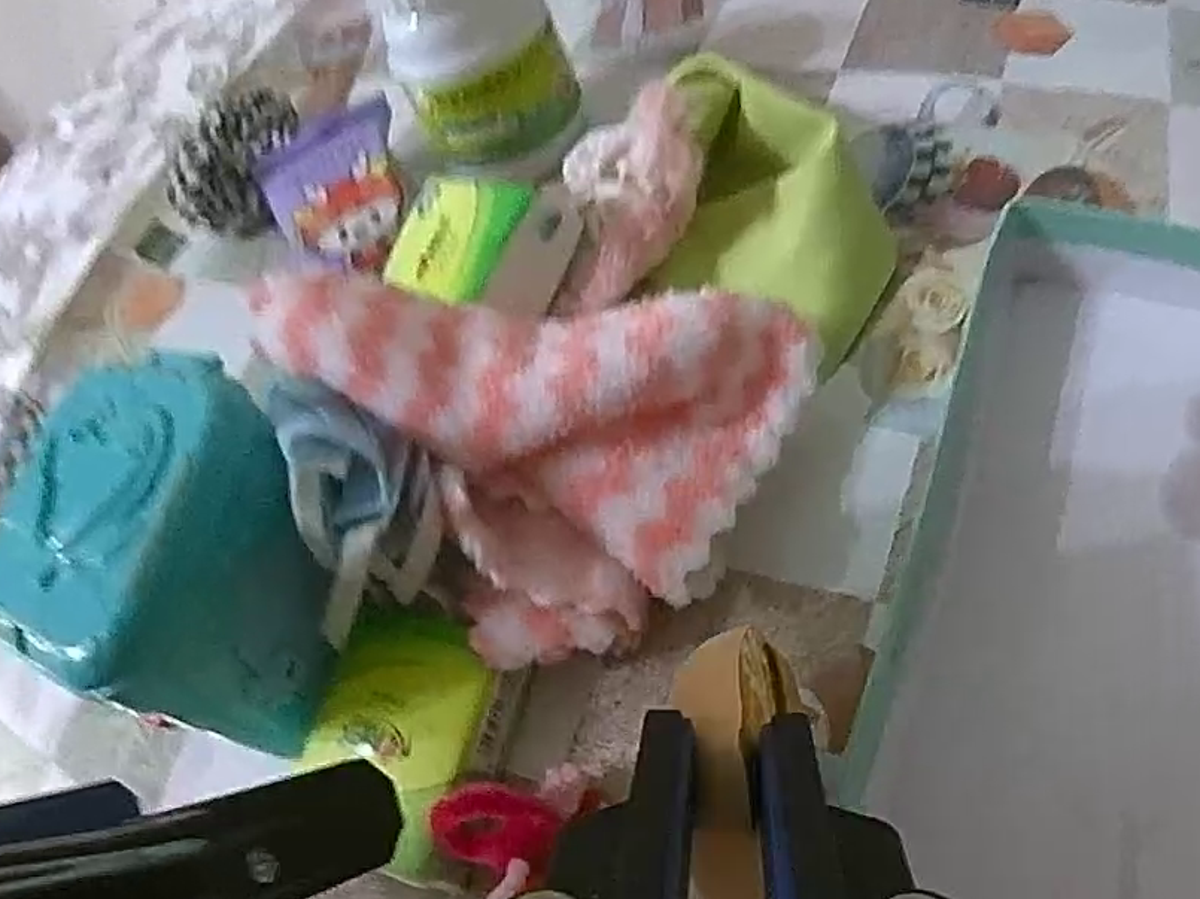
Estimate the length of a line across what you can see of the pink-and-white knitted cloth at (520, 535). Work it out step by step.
Actual size ≈ 8.6 cm
Endpoints: (513, 667), (533, 321)
Apparent size = √((533 - 513)² + (667 - 321)²) = 347 px
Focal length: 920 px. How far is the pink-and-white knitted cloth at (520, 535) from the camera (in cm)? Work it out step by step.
Depth = focal length · actual size / apparent size = 920 · 8.6 / 347 = 22.8 cm
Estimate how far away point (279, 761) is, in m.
0.236
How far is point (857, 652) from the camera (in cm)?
21.8
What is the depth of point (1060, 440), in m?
0.226
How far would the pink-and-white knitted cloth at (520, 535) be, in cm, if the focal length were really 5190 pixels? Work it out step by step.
Depth = focal length · actual size / apparent size = 5190 · 8.6 / 347 = 128.6 cm
